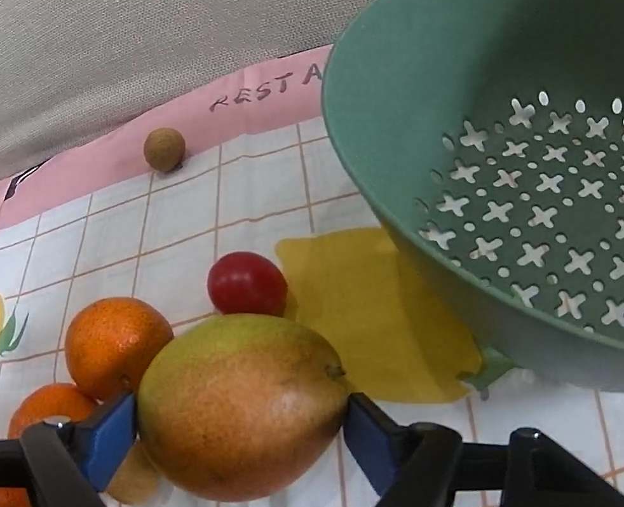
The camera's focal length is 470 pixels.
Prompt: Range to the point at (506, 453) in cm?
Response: 8.3 cm

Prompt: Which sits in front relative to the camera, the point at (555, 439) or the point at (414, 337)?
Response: the point at (555, 439)

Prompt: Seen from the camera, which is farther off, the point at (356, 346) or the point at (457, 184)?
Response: the point at (457, 184)

